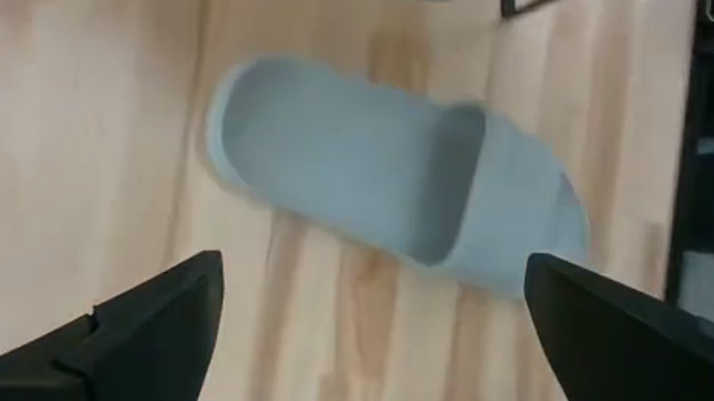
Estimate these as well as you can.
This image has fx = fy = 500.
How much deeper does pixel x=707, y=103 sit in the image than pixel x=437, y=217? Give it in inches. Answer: 5.4
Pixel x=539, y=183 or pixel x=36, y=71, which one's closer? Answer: pixel x=36, y=71
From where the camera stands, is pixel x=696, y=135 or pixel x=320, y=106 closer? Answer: pixel x=320, y=106
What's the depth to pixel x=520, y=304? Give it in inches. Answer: 14.1
